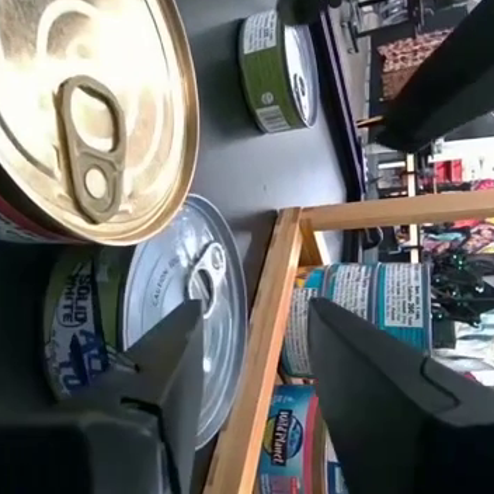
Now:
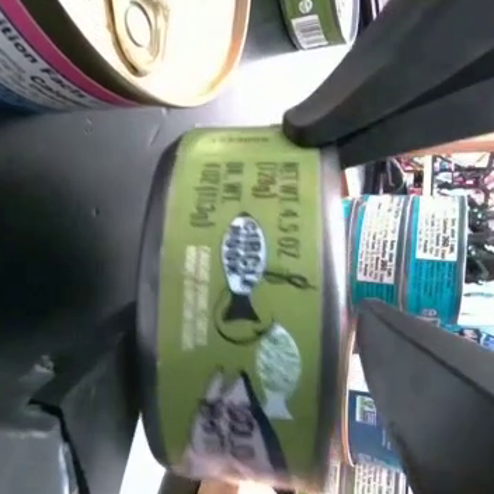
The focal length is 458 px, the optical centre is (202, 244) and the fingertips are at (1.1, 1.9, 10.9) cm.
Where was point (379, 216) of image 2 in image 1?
[348, 286]
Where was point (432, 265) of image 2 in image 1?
[401, 332]
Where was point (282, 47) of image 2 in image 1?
[249, 131]
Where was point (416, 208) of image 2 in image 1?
[382, 277]
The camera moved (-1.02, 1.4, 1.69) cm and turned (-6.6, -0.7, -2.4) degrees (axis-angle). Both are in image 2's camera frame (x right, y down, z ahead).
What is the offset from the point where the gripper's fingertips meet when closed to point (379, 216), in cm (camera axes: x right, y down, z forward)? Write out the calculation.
Same point in image 1: (348, 286)
Lens distortion: small
With the camera's turn undone = (348, 286) rotated by (6.6, 0.7, 2.4) degrees = (353, 239)
Shift in x = 353 − 379 = -26 px
Pixels from centre = 353 − 202 = 151 px
Depth = (focal length × move right − pixels from centre × move ahead) ÷ shift = (458 × (-1.02) − 151 × 1.69) ÷ (-26) = (-467.16 − 255.19) ÷ (-26) = -722.35 ÷ (-26) = 27.8 cm
Right of the camera = (x − centre x) × depth ÷ focal length = (379 − 202) × 27.8 ÷ 458 = 10.7 cm
Down from the camera = (y − centre y) × depth ÷ focal length = (216 − 244) × 27.8 ÷ 458 = -1.7 cm
From the fingertips = (right, down, depth) − fingertips = (10.7, -1.7, 27.8) − (1.1, 1.9, 10.9) = (9.6, -3.6, 16.9) cm
If I closed now, would that point be between the fingertips? no
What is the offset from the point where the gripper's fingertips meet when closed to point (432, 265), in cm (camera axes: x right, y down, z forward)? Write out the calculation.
Same point in image 1: (401, 332)
Lens distortion: small
With the camera's turn undone = (401, 332) rotated by (6.6, 0.7, 2.4) degrees = (402, 287)
Shift in x = 402 − 432 = -30 px
Pixels from centre = 402 − 202 = 200 px
Depth = (focal length × move right − pixels from centre × move ahead) ÷ shift = (458 × (-1.02) − 200 × 1.69) ÷ (-30) = (-467.16 − 338) ÷ (-30) = -805.16 ÷ (-30) = 26.8 cm
Right of the camera ≈ 13.6 cm
Down from the camera ≈ 1.3 cm
From the fingertips = (right, down, depth) − fingertips = (13.6, 1.3, 26.8) − (1.1, 1.9, 10.9) = (12.5, -0.6, 15.9) cm
If I closed now, would that point be between the fingertips? no
